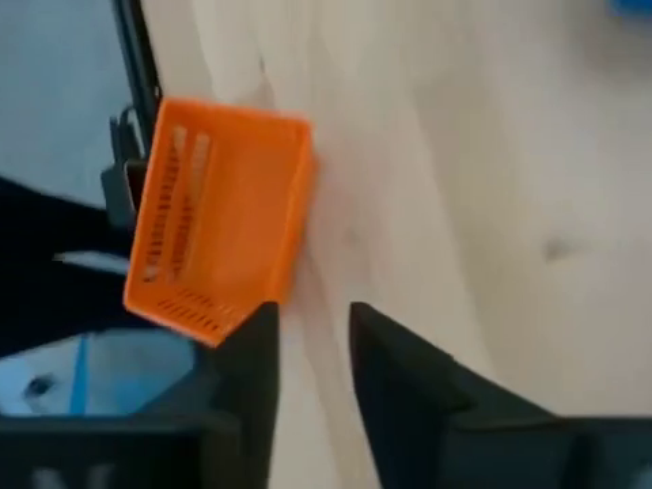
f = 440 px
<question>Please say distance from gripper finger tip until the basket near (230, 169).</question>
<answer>about 8.5 inches</answer>
